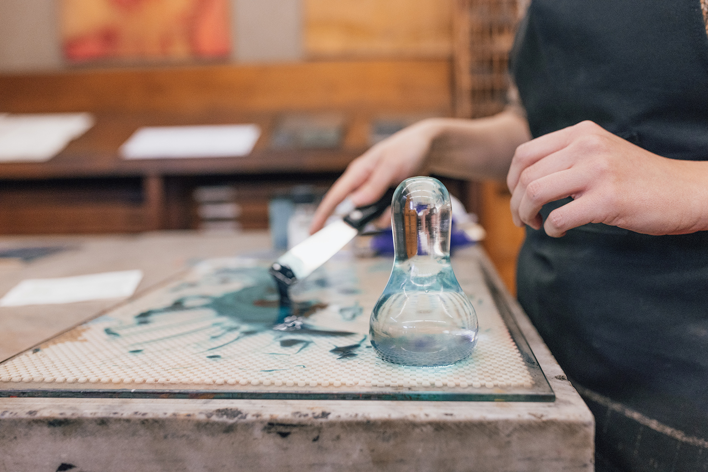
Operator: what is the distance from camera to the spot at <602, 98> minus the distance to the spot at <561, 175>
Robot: Taking the spot at <561, 175> as the reference, the spot at <602, 98> is farther away by 0.092 m.
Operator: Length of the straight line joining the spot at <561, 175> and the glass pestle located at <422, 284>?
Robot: The distance separating the spot at <561, 175> and the glass pestle located at <422, 284> is roughly 0.140 m.
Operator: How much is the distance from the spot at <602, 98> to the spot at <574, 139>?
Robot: The distance from the spot at <602, 98> to the spot at <574, 139> is 0.112 m.
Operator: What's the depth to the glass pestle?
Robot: The distance between the lens and the glass pestle is 0.498 m.
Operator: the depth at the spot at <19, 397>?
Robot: Along the camera's viewing axis, the spot at <19, 397> is 0.465 m out.
